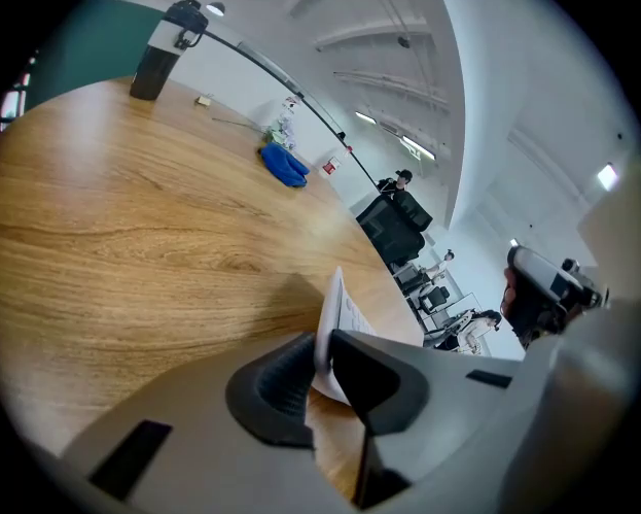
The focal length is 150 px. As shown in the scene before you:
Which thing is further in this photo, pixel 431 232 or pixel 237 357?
pixel 431 232

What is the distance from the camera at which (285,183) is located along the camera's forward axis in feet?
1.074

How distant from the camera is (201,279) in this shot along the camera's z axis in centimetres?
9.9

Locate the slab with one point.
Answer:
[340, 309]

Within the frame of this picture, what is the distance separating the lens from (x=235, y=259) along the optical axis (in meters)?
0.133

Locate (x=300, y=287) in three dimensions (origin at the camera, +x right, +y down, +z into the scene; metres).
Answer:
(-0.023, 0.036, 0.177)

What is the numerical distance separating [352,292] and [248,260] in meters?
0.187

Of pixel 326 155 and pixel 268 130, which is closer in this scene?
pixel 268 130

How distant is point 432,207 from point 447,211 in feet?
3.638

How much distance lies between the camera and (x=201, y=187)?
5.58 inches

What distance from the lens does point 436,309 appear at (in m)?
3.450

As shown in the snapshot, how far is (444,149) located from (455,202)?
1.756m

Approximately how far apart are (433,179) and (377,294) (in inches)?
207.58

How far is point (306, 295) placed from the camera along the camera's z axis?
177 mm

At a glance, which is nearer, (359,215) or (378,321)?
(378,321)

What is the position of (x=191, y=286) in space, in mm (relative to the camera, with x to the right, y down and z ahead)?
(-92, 22, 91)

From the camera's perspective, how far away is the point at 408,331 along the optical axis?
38.8 centimetres

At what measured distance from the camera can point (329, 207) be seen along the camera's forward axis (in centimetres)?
49.6
